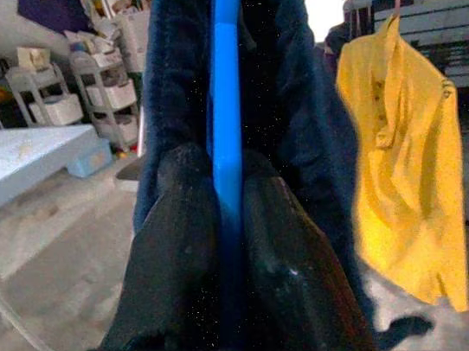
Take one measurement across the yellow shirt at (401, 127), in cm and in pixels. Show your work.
Physical span ≈ 63.9 cm
Opposite edges: (389, 19), (421, 299)
Span in the image = √((421 - 389)² + (299 - 19)²) = 282 px
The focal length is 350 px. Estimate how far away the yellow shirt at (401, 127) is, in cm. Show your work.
Depth = focal length · physical span / span in the image = 350 · 63.9 / 282 = 79.3 cm
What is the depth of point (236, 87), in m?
0.094
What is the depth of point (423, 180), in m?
0.707
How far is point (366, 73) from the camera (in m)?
0.811
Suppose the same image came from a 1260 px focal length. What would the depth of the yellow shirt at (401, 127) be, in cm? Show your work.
Depth = focal length · physical span / span in the image = 1260 · 63.9 / 282 = 285.5 cm
